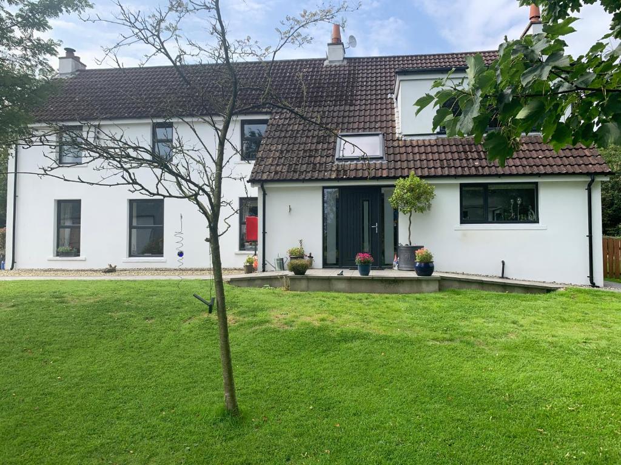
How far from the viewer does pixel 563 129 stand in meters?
2.16

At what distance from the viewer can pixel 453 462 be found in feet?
9.61

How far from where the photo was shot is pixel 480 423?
11.2 feet

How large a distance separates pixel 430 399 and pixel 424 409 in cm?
21

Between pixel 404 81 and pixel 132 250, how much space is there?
11471 millimetres

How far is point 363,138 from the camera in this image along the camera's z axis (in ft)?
40.1

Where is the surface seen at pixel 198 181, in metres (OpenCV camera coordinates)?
(-3.80, -1.72, 12.80)

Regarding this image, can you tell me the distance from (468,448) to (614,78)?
283 centimetres

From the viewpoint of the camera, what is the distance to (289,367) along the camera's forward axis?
4.68 metres

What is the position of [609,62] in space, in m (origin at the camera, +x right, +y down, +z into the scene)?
(1.64, -0.93, 2.06)

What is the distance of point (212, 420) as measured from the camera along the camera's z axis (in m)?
3.54

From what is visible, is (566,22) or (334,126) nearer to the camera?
(566,22)

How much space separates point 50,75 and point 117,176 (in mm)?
4918

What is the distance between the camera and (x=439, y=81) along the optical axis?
2193 mm

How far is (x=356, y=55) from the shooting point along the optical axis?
665 inches

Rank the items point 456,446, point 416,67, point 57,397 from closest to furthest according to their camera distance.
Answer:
point 456,446, point 57,397, point 416,67

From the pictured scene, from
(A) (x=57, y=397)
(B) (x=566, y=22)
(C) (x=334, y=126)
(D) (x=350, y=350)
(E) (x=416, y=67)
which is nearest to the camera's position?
(B) (x=566, y=22)

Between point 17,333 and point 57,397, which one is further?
point 17,333

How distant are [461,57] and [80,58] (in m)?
17.3

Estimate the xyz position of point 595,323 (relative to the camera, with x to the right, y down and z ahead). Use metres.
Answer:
(4.78, 1.52, 6.33)

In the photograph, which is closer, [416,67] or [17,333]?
[17,333]

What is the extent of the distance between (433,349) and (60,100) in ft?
57.3

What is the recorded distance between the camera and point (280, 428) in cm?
343
